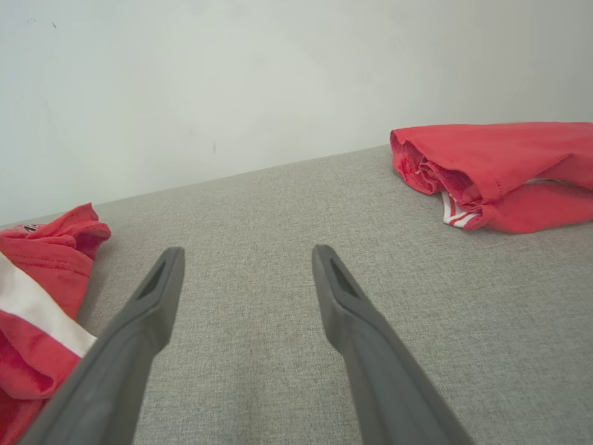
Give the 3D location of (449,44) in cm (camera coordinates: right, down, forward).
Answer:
(22.9, -26.7, 51.9)

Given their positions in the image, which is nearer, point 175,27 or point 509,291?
point 509,291

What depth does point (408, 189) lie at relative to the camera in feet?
0.99

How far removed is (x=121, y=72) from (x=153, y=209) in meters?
0.29

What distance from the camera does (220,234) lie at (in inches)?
11.16

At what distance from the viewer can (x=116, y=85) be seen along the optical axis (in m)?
0.51

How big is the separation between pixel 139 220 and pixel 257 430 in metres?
0.27

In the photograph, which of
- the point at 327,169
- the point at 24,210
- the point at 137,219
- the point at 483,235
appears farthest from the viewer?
the point at 24,210

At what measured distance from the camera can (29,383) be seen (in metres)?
0.14

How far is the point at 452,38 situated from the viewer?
1.691 feet

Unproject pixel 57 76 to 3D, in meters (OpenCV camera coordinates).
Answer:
(-0.394, -0.244, 0.495)

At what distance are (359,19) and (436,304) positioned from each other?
1.503ft

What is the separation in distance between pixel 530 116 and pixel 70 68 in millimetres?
765

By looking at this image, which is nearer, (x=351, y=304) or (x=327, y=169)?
(x=351, y=304)

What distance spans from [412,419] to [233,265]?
0.651 feet

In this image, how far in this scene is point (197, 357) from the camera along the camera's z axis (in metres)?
0.18

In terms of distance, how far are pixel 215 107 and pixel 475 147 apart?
0.40 metres

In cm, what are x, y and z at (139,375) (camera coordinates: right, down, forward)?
(-3.5, 3.4, 6.6)

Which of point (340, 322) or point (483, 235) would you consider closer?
point (340, 322)

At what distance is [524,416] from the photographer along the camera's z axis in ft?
0.46

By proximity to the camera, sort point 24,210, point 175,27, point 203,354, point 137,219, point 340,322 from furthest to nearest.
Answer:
point 24,210, point 175,27, point 137,219, point 203,354, point 340,322

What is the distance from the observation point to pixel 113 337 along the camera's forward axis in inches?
2.64

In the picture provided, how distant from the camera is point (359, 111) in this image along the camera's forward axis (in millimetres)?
557
